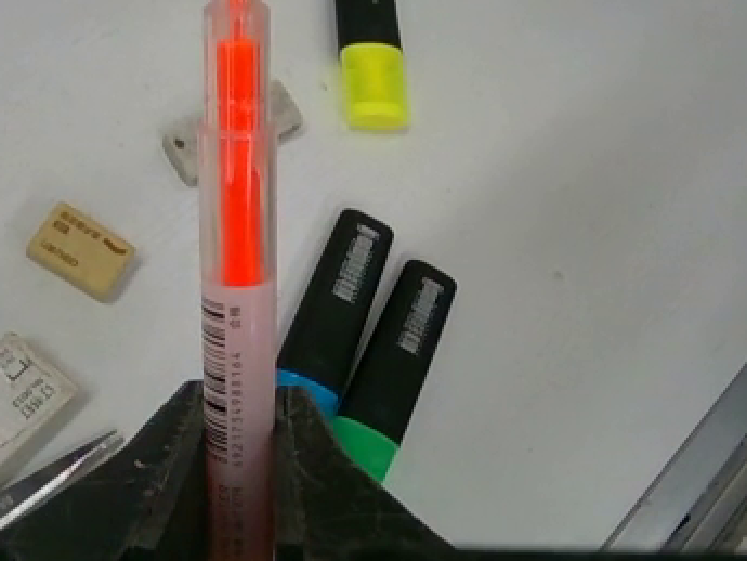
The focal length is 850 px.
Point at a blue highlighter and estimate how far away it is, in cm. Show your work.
Pixel: (317, 356)
Opposite edges: (302, 300), (364, 321)
Span in the image = √((364 - 302)² + (321 - 300)²) = 65 px
Physical span ≈ 2.5 cm
Depth = focal length × physical span / span in the image = 850 × 2.5 / 65 = 32.7 cm
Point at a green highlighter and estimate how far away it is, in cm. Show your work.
Pixel: (384, 388)
Opposite edges: (362, 355), (422, 380)
Span in the image = √((422 - 362)² + (380 - 355)²) = 65 px
Physical span ≈ 2.5 cm
Depth = focal length × physical span / span in the image = 850 × 2.5 / 65 = 32.7 cm
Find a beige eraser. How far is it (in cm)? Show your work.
Pixel: (72, 245)
Opposite edges: (42, 227), (122, 275)
Span in the image = √((122 - 42)² + (275 - 227)²) = 93 px
Physical span ≈ 3.2 cm
Depth = focal length × physical span / span in the image = 850 × 3.2 / 93 = 29.2 cm
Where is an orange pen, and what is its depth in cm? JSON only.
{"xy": [234, 128], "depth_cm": 9.8}
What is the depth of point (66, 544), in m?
0.078
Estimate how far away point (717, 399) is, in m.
0.383
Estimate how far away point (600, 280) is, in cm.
37.6
